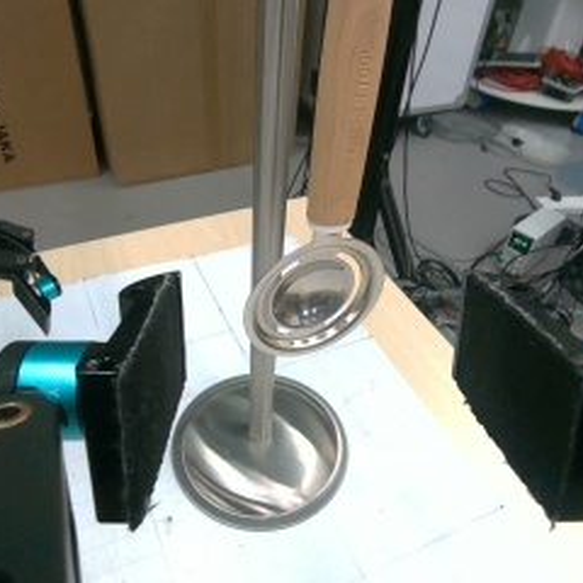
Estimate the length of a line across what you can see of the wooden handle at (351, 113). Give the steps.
Real span ≈ 2.0 cm
Edges: (317, 109), (372, 116)
Span in pixels = √((372 - 317)² + (116 - 109)²) = 55 px
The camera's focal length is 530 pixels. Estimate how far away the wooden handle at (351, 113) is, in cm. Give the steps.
Depth = focal length · real span / span in pixels = 530 · 2.0 / 55 = 19.3 cm
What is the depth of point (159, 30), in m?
1.69
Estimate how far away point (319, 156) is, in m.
0.20
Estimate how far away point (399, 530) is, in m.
0.40
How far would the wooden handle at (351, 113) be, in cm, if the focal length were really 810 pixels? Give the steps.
Depth = focal length · real span / span in pixels = 810 · 2.0 / 55 = 29.5 cm
